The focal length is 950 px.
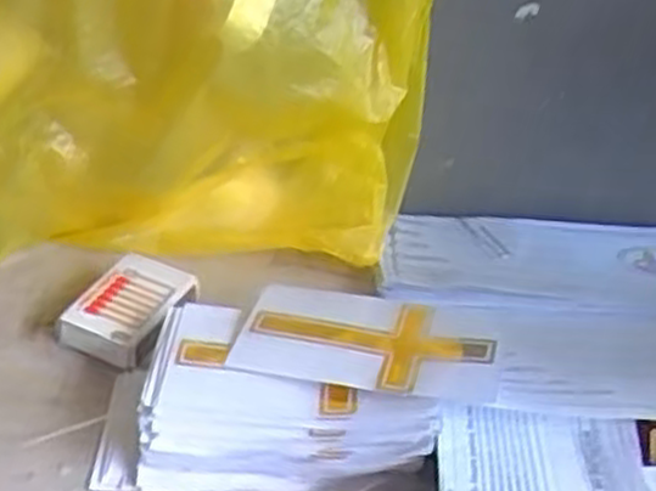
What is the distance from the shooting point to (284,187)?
1.518 feet

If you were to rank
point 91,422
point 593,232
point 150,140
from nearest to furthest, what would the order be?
point 91,422, point 150,140, point 593,232

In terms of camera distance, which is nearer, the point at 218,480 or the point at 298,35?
the point at 218,480

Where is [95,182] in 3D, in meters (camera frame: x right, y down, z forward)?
(-0.106, -0.029, 0.436)

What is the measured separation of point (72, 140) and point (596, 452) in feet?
0.846

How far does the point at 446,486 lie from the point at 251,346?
94mm

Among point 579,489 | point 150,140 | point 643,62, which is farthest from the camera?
point 643,62

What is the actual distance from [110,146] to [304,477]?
17.4 centimetres

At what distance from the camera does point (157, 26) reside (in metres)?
0.389

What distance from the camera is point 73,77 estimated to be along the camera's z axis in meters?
0.409

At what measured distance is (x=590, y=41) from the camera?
23.72 inches

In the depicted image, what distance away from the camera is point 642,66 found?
0.611 meters

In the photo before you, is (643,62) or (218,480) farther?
(643,62)

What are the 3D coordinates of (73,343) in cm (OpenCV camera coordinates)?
(-10.8, 4.1, 40.3)

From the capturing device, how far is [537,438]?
350mm

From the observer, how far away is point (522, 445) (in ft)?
1.133

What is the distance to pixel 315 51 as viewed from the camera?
0.397 m

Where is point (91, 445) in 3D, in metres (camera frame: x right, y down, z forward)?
(-0.091, 0.077, 0.366)

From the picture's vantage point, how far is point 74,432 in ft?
1.201

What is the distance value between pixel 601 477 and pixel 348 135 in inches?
7.50

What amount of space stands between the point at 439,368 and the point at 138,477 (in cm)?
12.0

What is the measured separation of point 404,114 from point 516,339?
4.62 inches

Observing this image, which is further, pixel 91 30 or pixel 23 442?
pixel 91 30
